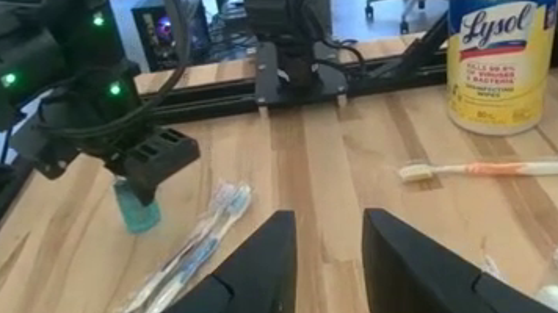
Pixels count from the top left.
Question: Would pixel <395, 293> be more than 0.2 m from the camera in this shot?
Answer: No

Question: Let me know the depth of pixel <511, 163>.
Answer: 0.525 m

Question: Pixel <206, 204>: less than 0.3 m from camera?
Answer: No

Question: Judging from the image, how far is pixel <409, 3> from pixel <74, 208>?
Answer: 2.815 m

